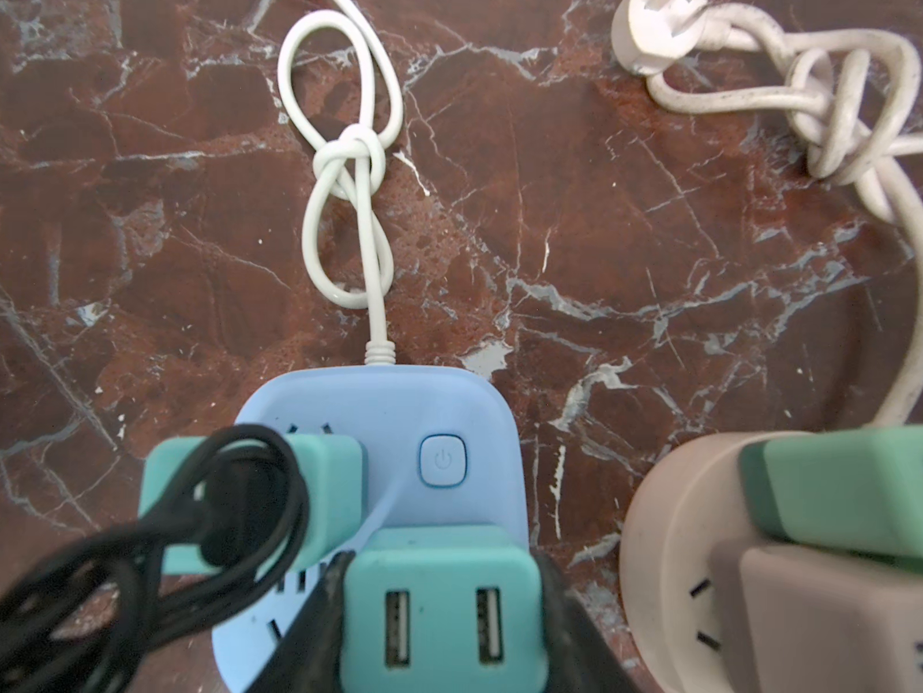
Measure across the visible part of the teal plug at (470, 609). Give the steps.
Real size ≈ 3.8 cm
Endpoints: (345, 609), (540, 609)
Size in the image = 540 - 345 = 195 px
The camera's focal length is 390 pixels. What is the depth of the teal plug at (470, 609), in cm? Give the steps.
Depth = focal length · real size / size in the image = 390 · 3.8 / 195 = 7.6 cm
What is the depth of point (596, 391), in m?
0.162
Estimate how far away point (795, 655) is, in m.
0.091
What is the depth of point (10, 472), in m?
0.156
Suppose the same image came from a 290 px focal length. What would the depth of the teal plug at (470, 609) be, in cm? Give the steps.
Depth = focal length · real size / size in the image = 290 · 3.8 / 195 = 5.7 cm
